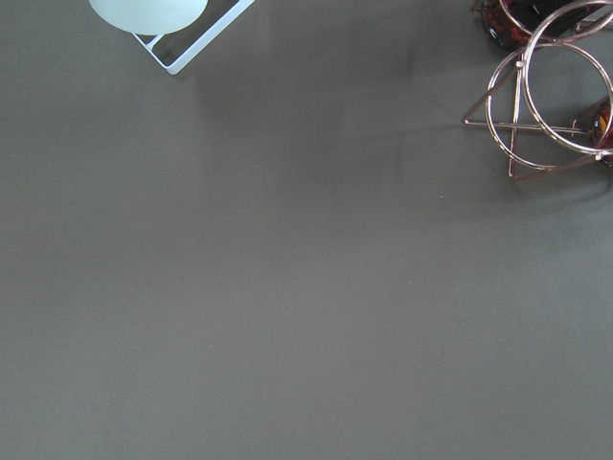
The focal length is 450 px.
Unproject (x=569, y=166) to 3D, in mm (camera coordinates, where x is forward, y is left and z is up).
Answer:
(350, -207, 52)

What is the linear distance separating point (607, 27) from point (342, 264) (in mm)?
291

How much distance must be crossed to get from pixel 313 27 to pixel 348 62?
0.04m

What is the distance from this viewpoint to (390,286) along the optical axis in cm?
36.4

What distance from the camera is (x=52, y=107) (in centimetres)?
37.7

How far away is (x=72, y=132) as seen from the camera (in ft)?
1.23

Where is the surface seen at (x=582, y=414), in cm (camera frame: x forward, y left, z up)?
(35.7, -22.2, -14.7)

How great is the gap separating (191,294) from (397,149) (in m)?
0.21

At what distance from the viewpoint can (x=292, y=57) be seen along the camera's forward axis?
37.0 cm

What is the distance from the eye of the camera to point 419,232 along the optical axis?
36.4 centimetres

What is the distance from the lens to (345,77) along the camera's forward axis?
369mm

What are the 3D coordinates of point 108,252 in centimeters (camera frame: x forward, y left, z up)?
(37.2, 16.6, -1.7)

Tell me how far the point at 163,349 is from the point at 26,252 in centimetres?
14.2

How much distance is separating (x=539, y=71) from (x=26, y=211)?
17.43 inches

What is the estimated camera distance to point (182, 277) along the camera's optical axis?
1.213 feet

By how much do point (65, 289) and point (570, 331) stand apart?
0.42 m

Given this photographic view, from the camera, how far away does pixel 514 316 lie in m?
0.36

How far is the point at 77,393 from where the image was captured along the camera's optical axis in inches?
14.62
